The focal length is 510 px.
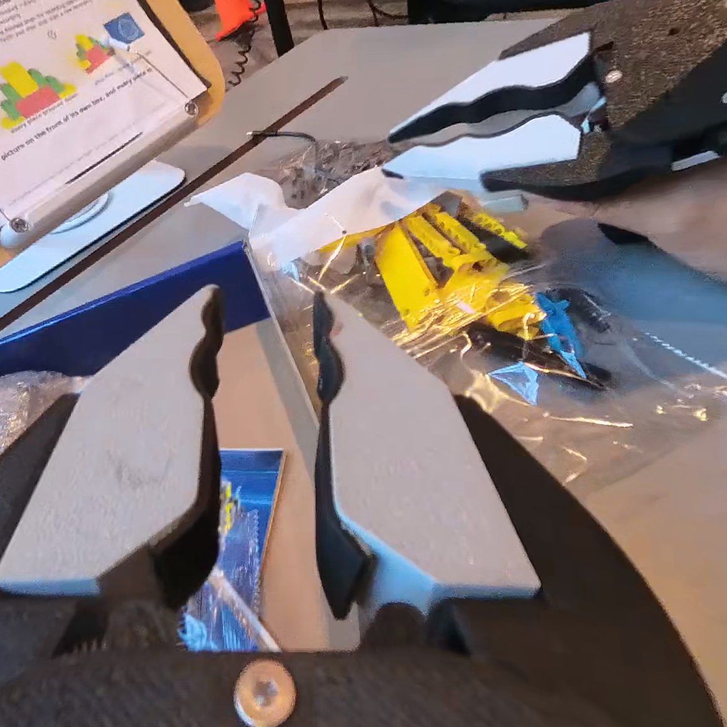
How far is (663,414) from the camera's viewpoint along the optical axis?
0.844ft

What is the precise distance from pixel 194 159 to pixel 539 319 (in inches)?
17.20

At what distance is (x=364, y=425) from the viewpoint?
89 mm

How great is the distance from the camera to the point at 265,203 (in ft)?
1.119

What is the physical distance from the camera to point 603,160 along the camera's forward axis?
0.232 metres

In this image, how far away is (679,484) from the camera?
235mm

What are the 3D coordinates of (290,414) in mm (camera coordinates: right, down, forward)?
(-45, 27, 277)

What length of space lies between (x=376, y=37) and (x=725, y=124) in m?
0.599

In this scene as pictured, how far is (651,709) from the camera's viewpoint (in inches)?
2.39

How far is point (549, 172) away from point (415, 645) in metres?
0.227

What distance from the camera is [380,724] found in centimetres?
5.0

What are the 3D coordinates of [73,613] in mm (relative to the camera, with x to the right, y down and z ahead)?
(-35, 30, 56)

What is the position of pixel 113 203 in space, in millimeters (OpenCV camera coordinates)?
(-272, -171, 490)

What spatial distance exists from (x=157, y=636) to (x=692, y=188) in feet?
0.883

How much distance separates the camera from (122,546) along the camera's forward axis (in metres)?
0.064

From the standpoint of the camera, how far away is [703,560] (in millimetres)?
216
